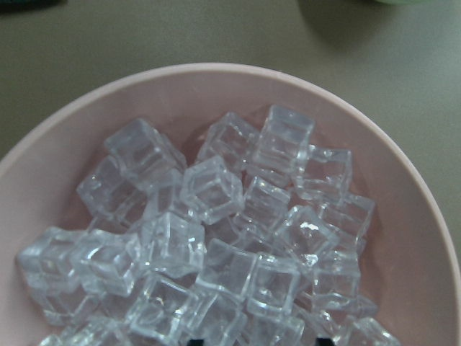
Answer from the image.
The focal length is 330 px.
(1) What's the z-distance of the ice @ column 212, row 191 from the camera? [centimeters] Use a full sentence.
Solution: The camera is separated from the ice @ column 212, row 191 by 16 cm.
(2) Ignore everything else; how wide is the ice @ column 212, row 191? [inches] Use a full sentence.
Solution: The span of the ice @ column 212, row 191 from edge to edge is 1 in.
